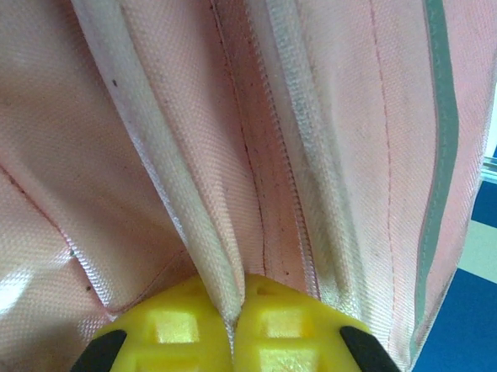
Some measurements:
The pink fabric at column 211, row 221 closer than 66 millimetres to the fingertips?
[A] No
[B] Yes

[B] Yes

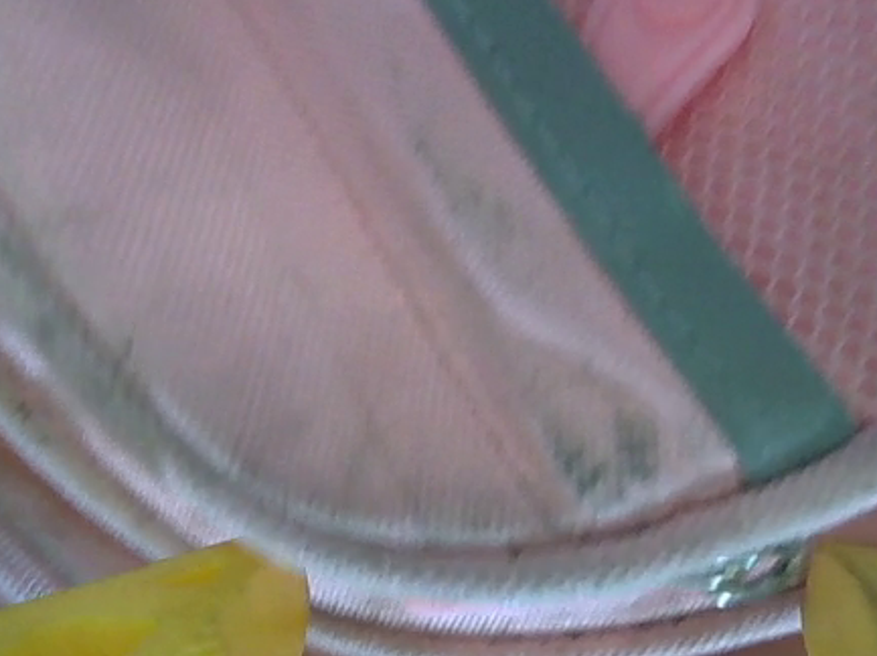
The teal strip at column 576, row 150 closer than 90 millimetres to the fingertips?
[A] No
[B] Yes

[B] Yes

